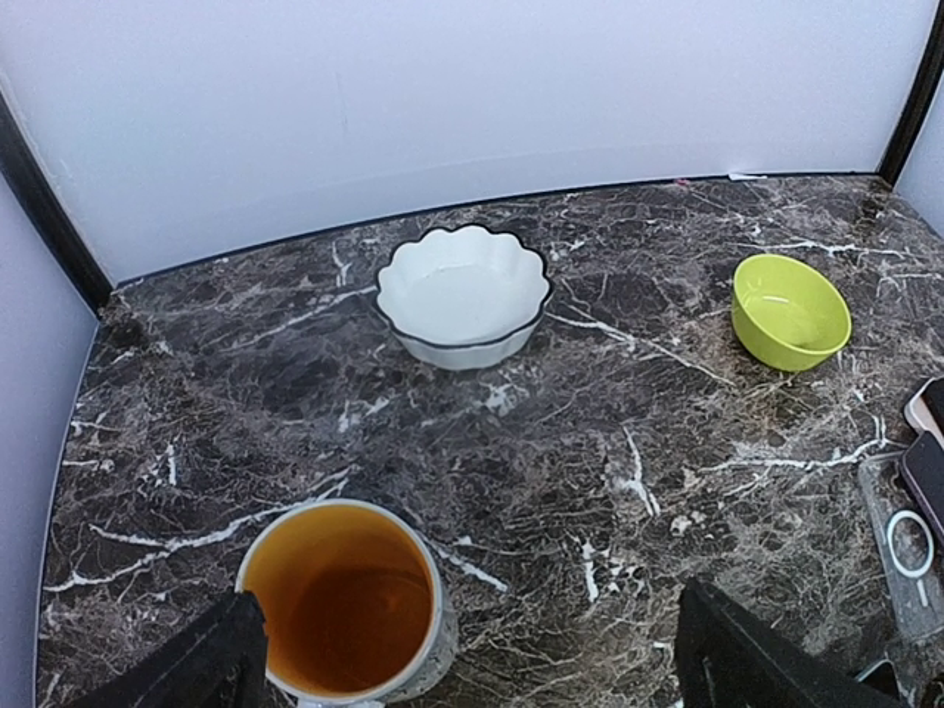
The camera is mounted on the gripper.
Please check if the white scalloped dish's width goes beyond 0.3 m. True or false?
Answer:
false
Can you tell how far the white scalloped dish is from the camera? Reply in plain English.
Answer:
The camera is 0.433 m from the white scalloped dish.
